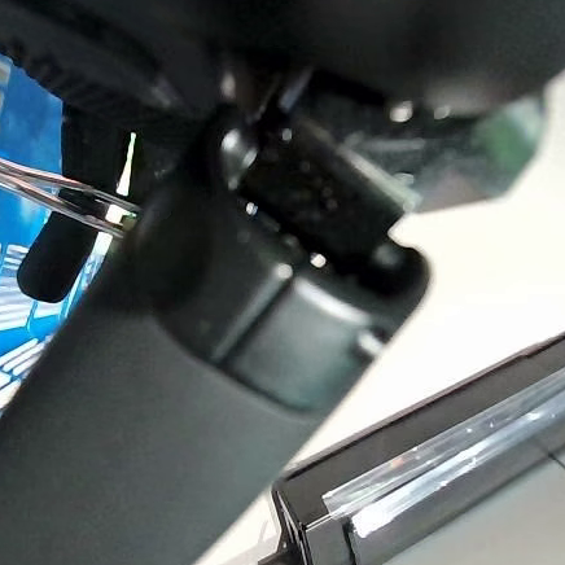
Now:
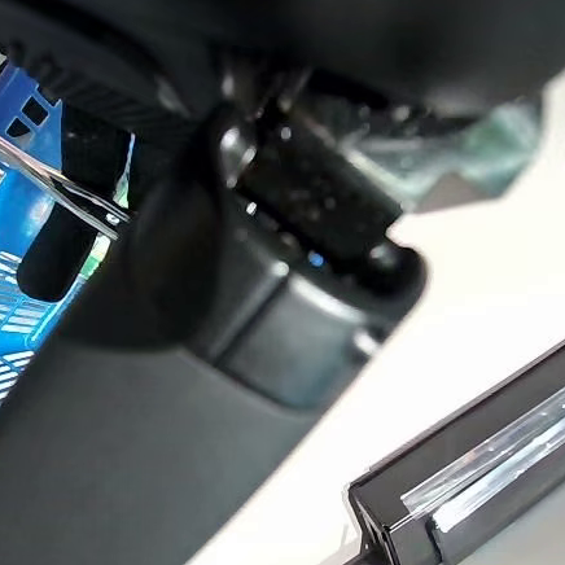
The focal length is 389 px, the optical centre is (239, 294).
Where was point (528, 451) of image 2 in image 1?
[453, 463]
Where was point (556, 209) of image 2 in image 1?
[512, 226]
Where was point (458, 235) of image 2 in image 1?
[413, 235]
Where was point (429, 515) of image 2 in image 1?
[348, 517]
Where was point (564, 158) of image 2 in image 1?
[527, 175]
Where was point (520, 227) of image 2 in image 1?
[475, 238]
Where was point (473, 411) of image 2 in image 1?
[407, 419]
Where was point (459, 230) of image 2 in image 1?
[415, 230]
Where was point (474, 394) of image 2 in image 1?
[410, 402]
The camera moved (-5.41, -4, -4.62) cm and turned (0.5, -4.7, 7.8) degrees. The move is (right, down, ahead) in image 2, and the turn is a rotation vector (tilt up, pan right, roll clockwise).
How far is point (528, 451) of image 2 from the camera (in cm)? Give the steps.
Match in image 1: (453, 463)
Lens distortion: small
Without the rotation = (453, 463) rotated by (-0.5, 4.7, -7.8) degrees = (520, 442)
Parallax in y = 442 - 451 = -9 px, too small to triangulate
Depth ≈ 94.0 cm
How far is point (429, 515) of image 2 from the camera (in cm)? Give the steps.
Match in image 1: (348, 517)
Lens distortion: small
Without the rotation = (348, 517) rotated by (-0.5, 4.7, -7.8) degrees = (415, 509)
Parallax in x = 415 - 429 = -14 px
Pixels from centre = 415 - 239 = 176 px
Depth = (focal length · move right - pixels from centre · move ahead) / parallax = (389 · (-5.41) - 176 · (-4.62)) / (-14) = (-2104.49 - (-813.12)) / (-14) = -1291.37 / (-14) = 92.2 cm
